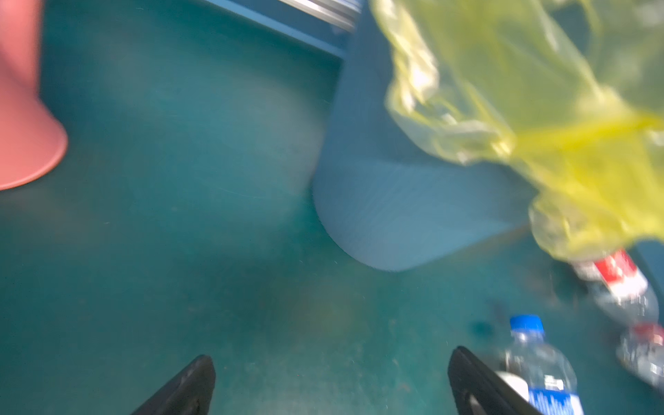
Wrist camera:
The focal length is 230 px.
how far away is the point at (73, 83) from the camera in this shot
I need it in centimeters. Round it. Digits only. 27
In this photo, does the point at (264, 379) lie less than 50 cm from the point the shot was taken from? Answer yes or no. yes
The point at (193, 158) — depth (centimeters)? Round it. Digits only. 27
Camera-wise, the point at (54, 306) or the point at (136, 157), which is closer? point at (54, 306)
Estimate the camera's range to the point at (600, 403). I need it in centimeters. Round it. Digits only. 30
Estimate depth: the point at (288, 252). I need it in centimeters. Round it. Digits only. 25
